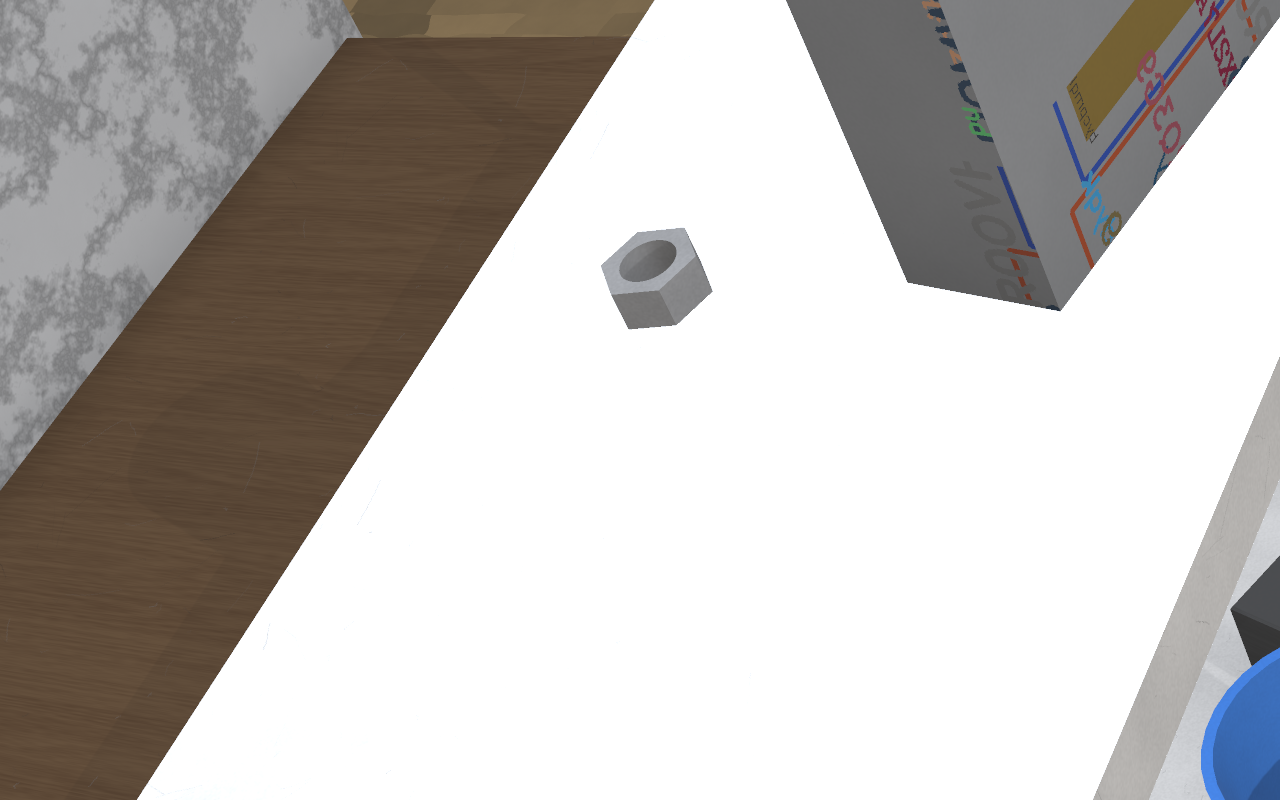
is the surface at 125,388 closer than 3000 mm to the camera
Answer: yep
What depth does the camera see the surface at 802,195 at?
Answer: 656 mm
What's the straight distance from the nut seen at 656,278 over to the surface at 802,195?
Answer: 41 mm
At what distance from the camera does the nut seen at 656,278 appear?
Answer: 637 mm
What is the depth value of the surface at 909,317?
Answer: 613 mm
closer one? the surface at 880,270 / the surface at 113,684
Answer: the surface at 880,270
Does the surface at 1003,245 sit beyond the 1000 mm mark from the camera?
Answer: nope
